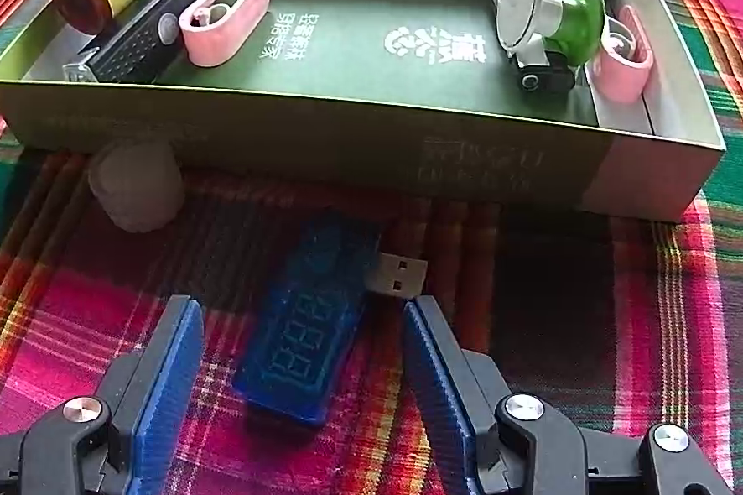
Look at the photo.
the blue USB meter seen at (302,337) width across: 2.2 centimeters
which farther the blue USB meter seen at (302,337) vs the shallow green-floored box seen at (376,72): the shallow green-floored box
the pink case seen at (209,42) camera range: 19.0 centimeters
